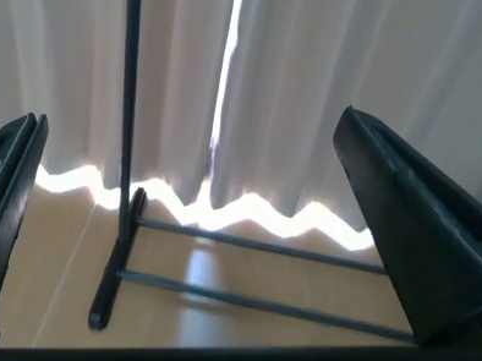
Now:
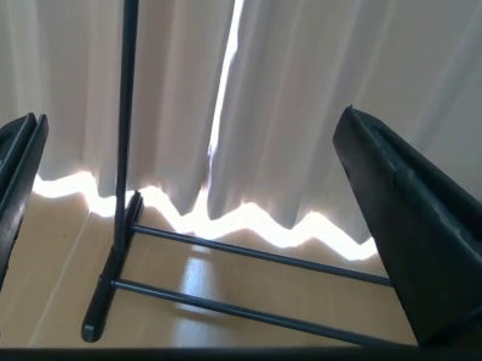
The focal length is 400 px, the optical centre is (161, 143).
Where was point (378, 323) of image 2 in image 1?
[378, 310]
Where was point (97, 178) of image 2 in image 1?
[102, 171]
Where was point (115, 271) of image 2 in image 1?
[120, 262]
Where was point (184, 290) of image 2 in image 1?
[188, 281]
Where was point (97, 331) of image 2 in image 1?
[103, 320]
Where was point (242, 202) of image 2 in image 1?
[244, 192]
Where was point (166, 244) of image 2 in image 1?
[170, 236]
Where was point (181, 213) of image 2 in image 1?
[185, 203]
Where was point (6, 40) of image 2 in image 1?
[10, 39]
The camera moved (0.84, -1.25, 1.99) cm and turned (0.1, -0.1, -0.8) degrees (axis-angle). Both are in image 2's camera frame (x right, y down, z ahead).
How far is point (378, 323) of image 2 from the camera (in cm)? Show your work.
Match in image 1: (378, 310)
Lens distortion: small
Without the rotation = (378, 310) rotated by (-0.1, 0.1, 0.8) degrees = (377, 314)
Disparity in y = 314 − 323 = -9 px, too small to triangulate
Estimated depth ≈ 86.5 cm
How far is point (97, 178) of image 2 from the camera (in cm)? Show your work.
Match in image 1: (102, 171)
Lens distortion: small
Without the rotation = (102, 171) rotated by (-0.1, 0.1, 0.8) degrees = (102, 171)
Disparity in y = 171 − 178 = -7 px, too small to triangulate
Estimated depth ≈ 109.2 cm
